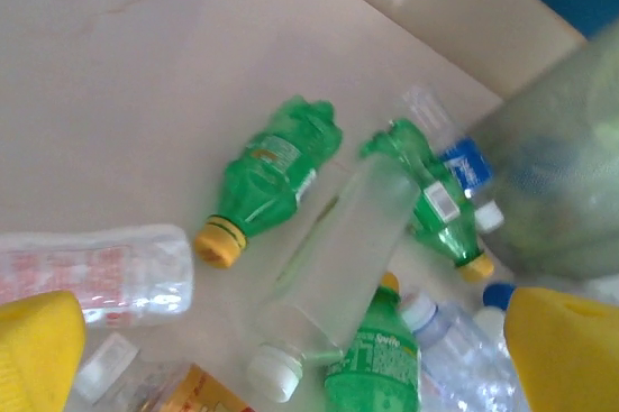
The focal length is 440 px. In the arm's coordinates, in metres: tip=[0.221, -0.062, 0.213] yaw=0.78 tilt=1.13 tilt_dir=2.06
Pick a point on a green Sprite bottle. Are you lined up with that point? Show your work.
Green Sprite bottle: at (375, 357)
Going straight down, the gripper lands at: (118, 389)
Error right in the picture: about 0.150 m
Error up in the picture: about 0.023 m
Picture right, in the arm's axes = (cos(yaw), sin(yaw)) = (cos(0.78), sin(0.78)) = (0.711, 0.703)
Picture up, in the arm's axes = (-sin(yaw), cos(yaw)) = (-0.703, 0.711)
Move = error right * picture right + error up * picture up = 0.150 * (0.711, 0.703) + 0.023 * (-0.703, 0.711) = (0.090, 0.122) m
Target = tip + move = (0.221, -0.062) + (0.090, 0.122) = (0.311, 0.060) m
Length of the move = sqrt(0.090^2 + 0.122^2) = 0.152 m
Lined up (within 0.02 m)? 0.152 >= 0.02, so no
